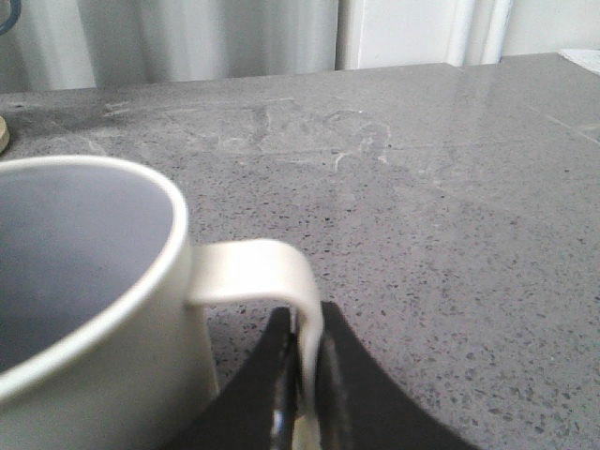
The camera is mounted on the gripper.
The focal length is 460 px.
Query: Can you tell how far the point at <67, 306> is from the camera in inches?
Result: About 5.1 in.
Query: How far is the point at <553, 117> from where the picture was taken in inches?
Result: About 17.3 in.
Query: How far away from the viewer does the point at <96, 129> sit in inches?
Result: About 14.9 in.
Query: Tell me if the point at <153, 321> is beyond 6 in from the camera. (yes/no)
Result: No.
